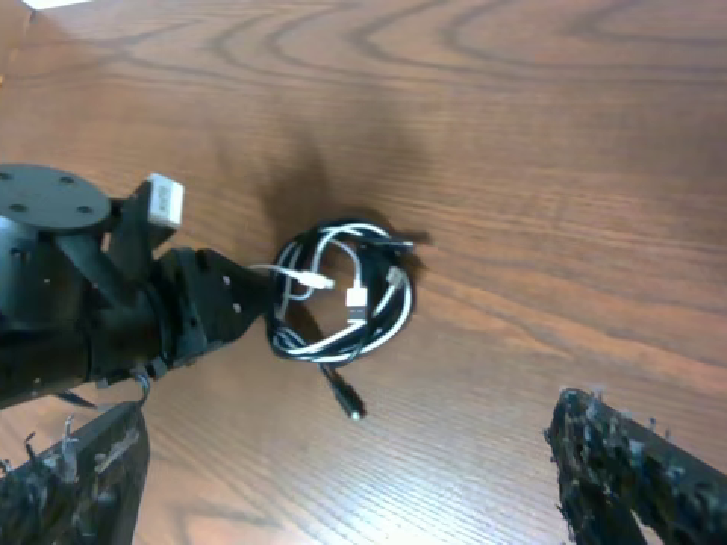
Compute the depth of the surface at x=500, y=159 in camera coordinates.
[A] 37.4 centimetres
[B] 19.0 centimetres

A

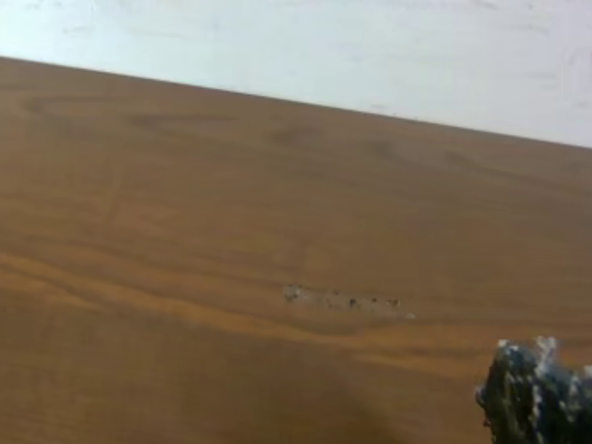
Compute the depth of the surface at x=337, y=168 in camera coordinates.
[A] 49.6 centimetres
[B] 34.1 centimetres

A

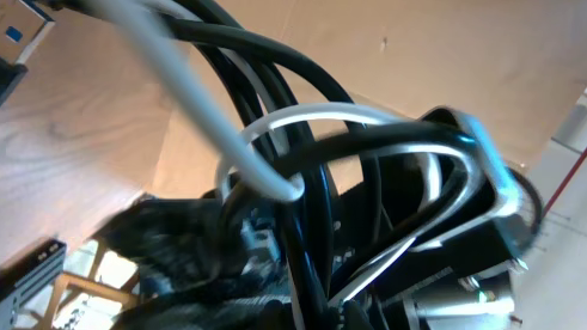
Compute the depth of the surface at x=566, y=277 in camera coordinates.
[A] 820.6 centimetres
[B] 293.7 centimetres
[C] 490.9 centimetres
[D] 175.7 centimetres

B

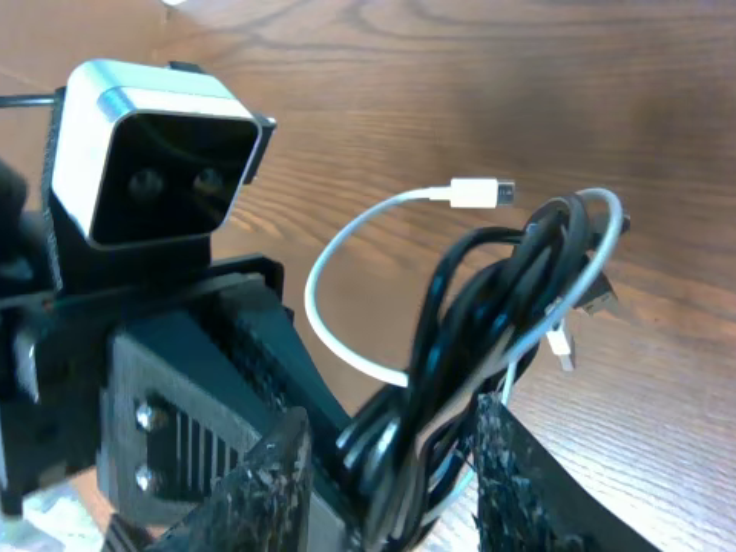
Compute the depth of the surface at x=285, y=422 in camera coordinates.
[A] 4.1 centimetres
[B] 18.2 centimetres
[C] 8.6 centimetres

C

